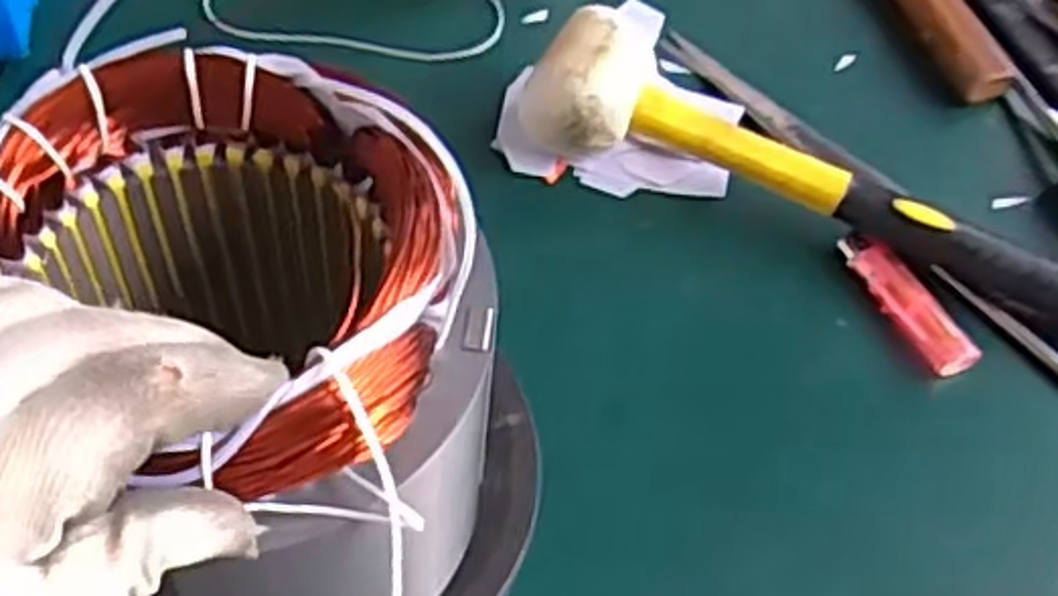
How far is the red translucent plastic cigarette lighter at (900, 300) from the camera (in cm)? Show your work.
Opposite edges: (848, 238), (964, 372)
True span: about 7.6 cm
Span in the image = sqrt((964 - 848)^2 + (372 - 238)^2) = 177 px
Focal length: about 1150 px
Depth = focal length * true span / span in the image = 1150 * 7.6 / 177 = 49.4 cm
